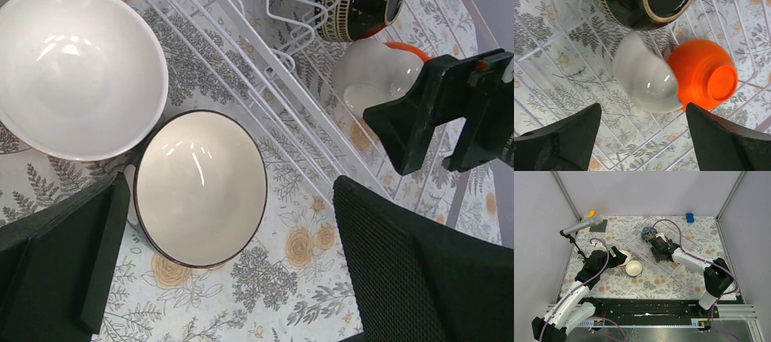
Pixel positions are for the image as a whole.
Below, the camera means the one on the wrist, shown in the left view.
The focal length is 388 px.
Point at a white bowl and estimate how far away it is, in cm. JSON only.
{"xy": [72, 69], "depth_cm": 28.9}
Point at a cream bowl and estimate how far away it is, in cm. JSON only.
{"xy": [200, 185], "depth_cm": 34.8}
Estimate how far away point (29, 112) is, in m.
0.257
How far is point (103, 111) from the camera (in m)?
0.292
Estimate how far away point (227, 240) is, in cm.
30.2
